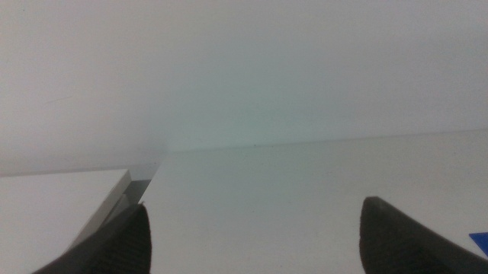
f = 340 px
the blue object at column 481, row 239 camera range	373 mm.
